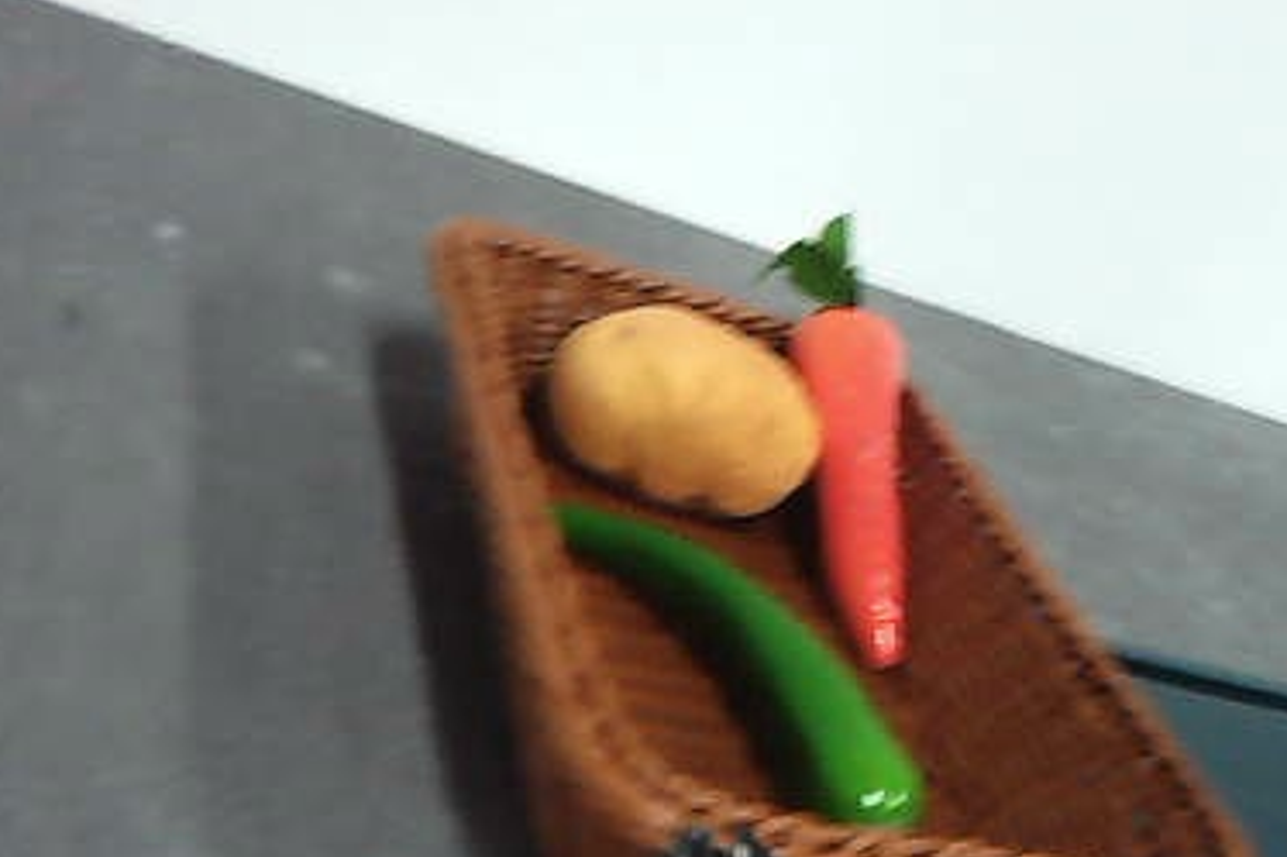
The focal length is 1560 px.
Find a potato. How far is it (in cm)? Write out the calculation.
Position in the image: (672, 404)
Endpoints: (560, 353), (811, 465)
Size in the image = sqrt((811 - 560)^2 + (465 - 353)^2) = 275 px
Physical size: about 9.0 cm
Distance = focal length * physical size / size in the image = 1560 * 9.0 / 275 = 51.1 cm
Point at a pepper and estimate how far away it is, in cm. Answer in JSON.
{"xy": [841, 765], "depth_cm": 39.4}
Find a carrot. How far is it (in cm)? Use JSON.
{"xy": [848, 352], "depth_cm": 54.1}
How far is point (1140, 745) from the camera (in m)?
0.432
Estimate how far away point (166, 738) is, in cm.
35.3
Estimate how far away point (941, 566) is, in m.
0.512
